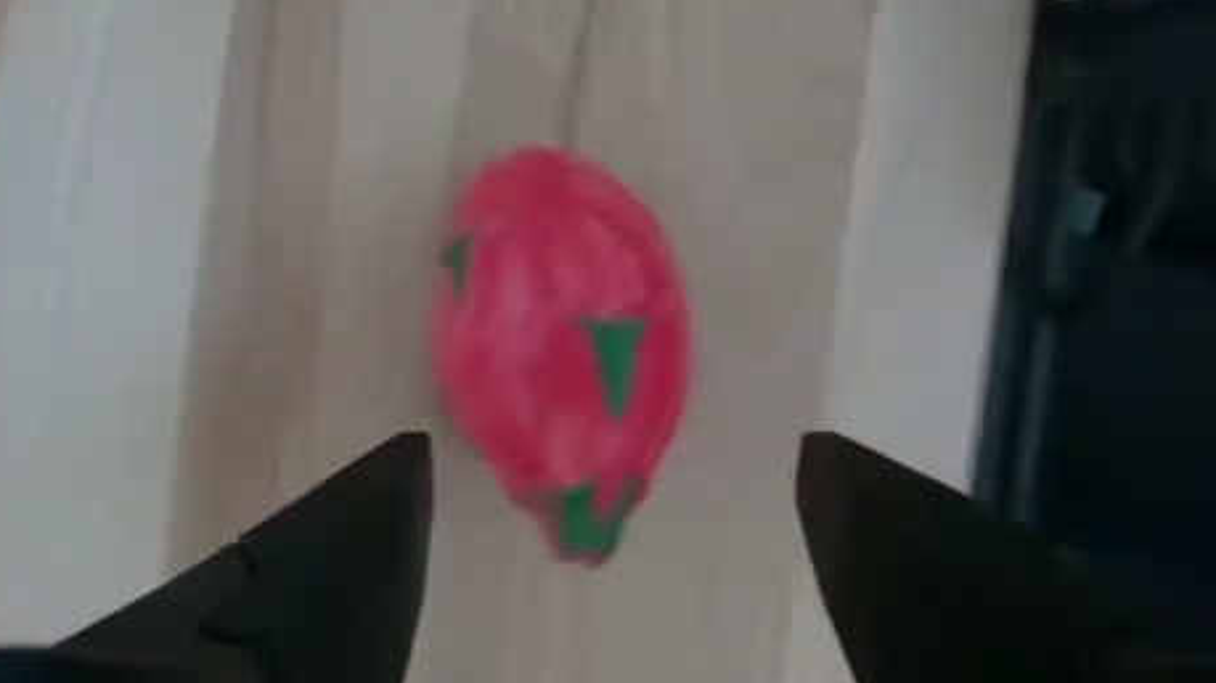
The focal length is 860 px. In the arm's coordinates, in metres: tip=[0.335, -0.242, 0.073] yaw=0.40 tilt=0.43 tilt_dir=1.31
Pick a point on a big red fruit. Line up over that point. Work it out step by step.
Big red fruit: at (565, 361)
Spot straight below the gripper: (553, 441)
Offset right in the image ≈ 0.002 m
Offset up in the image ≈ 0.013 m
Image right, in the arm's axes = (cos(yaw), sin(yaw)) = (cos(0.40), sin(0.40)) = (0.921, 0.389)
Image up, in the arm's axes = (-sin(yaw), cos(yaw)) = (-0.389, 0.921)
Move = offset right · image right + offset up · image up = 0.002 · (0.921, 0.389) + 0.013 · (-0.389, 0.921) = (-0.003, 0.013) m
Goal = tip + move = (0.335, -0.242) + (-0.003, 0.013) = (0.332, -0.229) m
Length of the move = √((-0.003)² + 0.013²) = 0.013 m
Already lined up (within 0.02 m)? 0.013 < 0.02, so yes
